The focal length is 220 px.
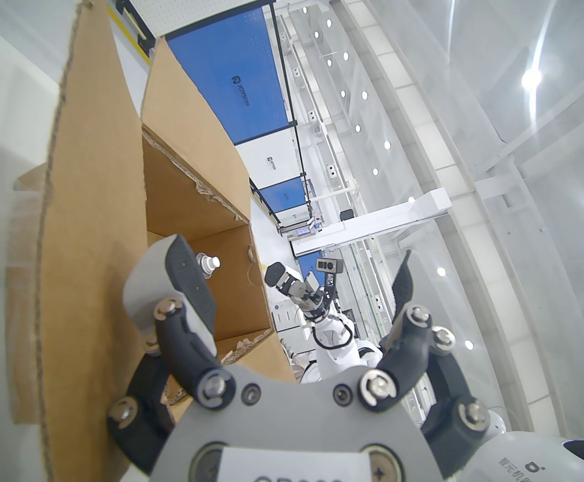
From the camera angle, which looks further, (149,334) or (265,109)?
(265,109)

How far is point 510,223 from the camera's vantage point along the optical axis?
4.075m

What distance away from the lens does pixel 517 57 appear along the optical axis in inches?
116.74

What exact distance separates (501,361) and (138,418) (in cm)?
644.7

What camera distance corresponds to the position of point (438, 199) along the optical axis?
14.212 feet

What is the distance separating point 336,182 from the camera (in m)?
7.221

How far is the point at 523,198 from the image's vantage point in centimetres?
373.5

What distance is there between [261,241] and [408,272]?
399.6 cm

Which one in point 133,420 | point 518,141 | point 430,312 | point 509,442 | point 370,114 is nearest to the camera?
point 133,420

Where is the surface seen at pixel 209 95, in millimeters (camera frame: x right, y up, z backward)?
(-928, 1533, -2232)

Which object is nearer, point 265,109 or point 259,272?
point 259,272

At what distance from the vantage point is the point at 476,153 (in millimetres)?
4239

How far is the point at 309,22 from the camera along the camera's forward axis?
7177 mm

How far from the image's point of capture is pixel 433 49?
431.6 centimetres

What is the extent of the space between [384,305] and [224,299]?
717.8 cm

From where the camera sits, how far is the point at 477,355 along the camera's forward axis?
15.242 feet

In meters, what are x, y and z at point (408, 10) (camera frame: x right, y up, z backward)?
(2.528, 5.272, -4.499)

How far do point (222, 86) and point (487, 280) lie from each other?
543.1 centimetres

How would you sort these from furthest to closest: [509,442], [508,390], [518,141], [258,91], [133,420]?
1. [508,390]
2. [518,141]
3. [258,91]
4. [509,442]
5. [133,420]

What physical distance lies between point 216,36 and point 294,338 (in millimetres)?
3565

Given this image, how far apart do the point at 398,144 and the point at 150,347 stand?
6.548 m

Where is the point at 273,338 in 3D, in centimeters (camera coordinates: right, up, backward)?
(-4.2, -17.9, -39.5)

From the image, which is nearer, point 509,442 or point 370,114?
point 509,442
